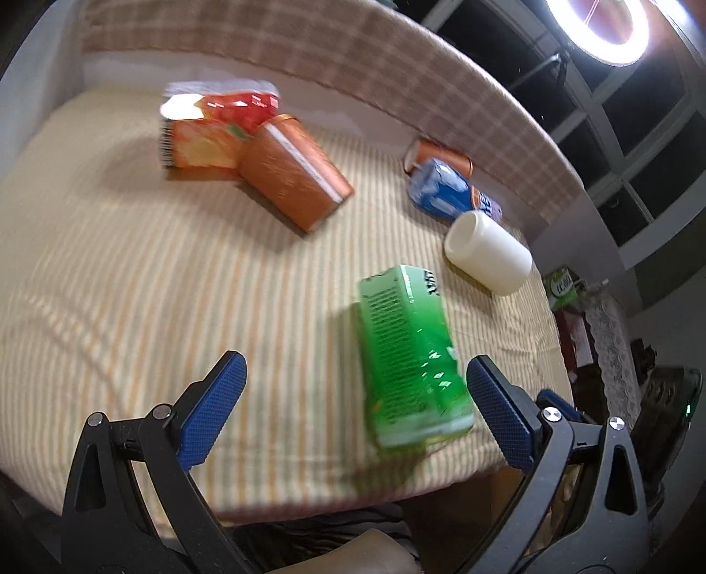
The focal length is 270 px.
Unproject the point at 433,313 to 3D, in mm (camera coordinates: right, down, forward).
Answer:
(52, 22, 171)

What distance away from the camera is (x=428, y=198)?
0.310 m

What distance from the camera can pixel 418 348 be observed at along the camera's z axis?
0.154 meters

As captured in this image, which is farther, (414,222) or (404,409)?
(414,222)

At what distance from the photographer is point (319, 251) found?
0.227 metres

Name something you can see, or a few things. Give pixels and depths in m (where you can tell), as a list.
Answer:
- orange can (436, 154)
- orange cup (293, 176): 0.186 m
- striped cloth (132, 264): 0.142 m
- white cup (487, 251): 0.269 m
- checked backrest (353, 66): 0.252 m
- blue can (446, 189): 0.299 m

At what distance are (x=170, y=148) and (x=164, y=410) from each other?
0.186 m

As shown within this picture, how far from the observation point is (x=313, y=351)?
7.18 inches

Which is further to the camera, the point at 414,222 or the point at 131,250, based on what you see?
the point at 414,222

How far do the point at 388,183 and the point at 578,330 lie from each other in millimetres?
908

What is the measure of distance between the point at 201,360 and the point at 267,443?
0.211ft

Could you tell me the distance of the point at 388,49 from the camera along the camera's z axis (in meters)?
0.232

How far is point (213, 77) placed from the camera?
0.795 ft

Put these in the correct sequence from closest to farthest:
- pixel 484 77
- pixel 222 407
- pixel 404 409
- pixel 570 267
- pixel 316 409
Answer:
pixel 222 407 < pixel 404 409 < pixel 316 409 < pixel 484 77 < pixel 570 267

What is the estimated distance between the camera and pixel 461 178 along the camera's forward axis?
0.307 m

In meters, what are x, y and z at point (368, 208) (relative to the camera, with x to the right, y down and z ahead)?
(0.016, -0.077, 0.287)

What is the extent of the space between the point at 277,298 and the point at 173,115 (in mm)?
162

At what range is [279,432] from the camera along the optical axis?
144 millimetres
